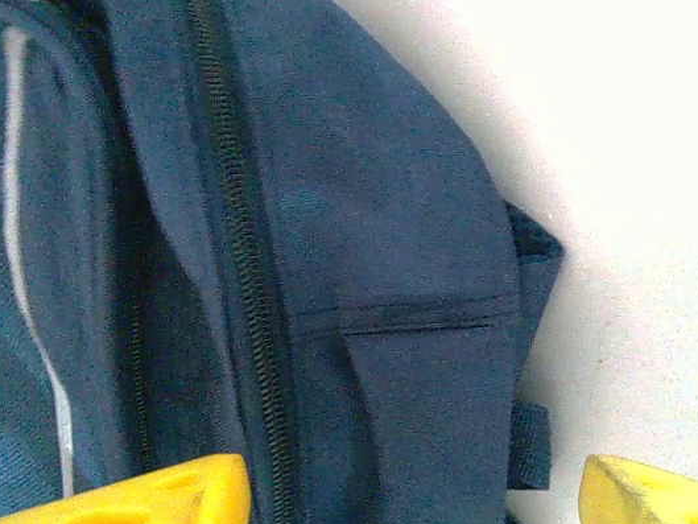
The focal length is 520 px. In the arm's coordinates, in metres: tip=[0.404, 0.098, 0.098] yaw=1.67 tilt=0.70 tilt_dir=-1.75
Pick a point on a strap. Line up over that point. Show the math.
Strap: pixel (529, 470)
Going straight down, the gripper lands at: (589, 346)
Error right in the picture ≈ -0.008 m
Error up in the picture ≈ -0.038 m
Picture right, in the arm's axes = (cos(yaw), sin(yaw)) = (cos(1.67), sin(1.67)) = (-0.099, 0.995)
Picture up, in the arm's axes = (-sin(yaw), cos(yaw)) = (-0.995, -0.099)
Move = error right · picture right + error up · picture up = -0.008 · (-0.099, 0.995) + (-0.038) · (-0.995, -0.099) = (0.039, -0.004) m
New position = tip + move = (0.404, 0.098) + (0.039, -0.004) = (0.443, 0.094) m
Distance to move = √(0.039² + (-0.004)²) = 0.039 m
Already lined up (within 0.02 m)? 0.039 ≥ 0.02, so no
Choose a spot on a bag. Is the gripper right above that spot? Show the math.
Bag: pixel (259, 256)
Going straight down, the gripper lands at: (589, 346)
Error right in the picture ≈ -0.050 m
Error up in the picture ≈ 0.033 m
Picture right, in the arm's axes = (cos(yaw), sin(yaw)) = (cos(1.67), sin(1.67)) = (-0.099, 0.995)
Picture up, in the arm's axes = (-sin(yaw), cos(yaw)) = (-0.995, -0.099)
Move = error right · picture right + error up · picture up = -0.050 · (-0.099, 0.995) + 0.033 · (-0.995, -0.099) = (-0.028, -0.053) m
New position = tip + move = (0.404, 0.098) + (-0.028, -0.053) = (0.376, 0.045) m
Distance to move = √((-0.028)² + (-0.053)²) = 0.060 m
Lined up (within 0.02 m)? 0.060 ≥ 0.02, so no
